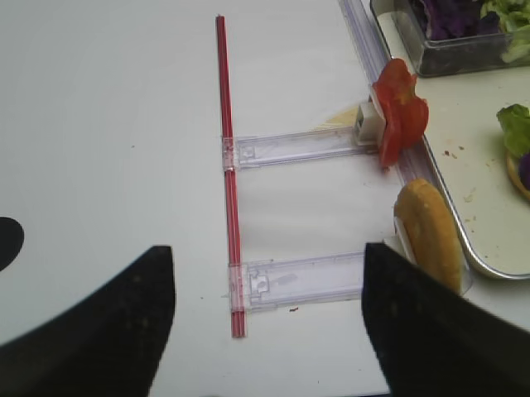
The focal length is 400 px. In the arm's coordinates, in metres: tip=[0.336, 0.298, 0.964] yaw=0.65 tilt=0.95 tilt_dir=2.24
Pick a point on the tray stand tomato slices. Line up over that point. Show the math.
Tray stand tomato slices: pixel (400, 111)
Spot straight below the gripper: (274, 376)
Error right in the image ≈ 0.118 m
Error up in the image ≈ 0.206 m
Image right, in the arm's axes = (cos(yaw), sin(yaw)) = (cos(0.65), sin(0.65)) = (0.796, 0.605)
Image up, in the arm's axes = (-sin(yaw), cos(yaw)) = (-0.605, 0.796)
Move = error right × image right + error up × image up = 0.118 × (0.796, 0.605) + 0.206 × (-0.605, 0.796) = (-0.031, 0.235) m
Target = tip + move = (0.336, 0.298) + (-0.031, 0.235) = (0.305, 0.533) m
Length of the move = √((-0.031)² + 0.235²) = 0.237 m
Lined up before moving (within 0.02 m)? 0.237 ≥ 0.02, so no
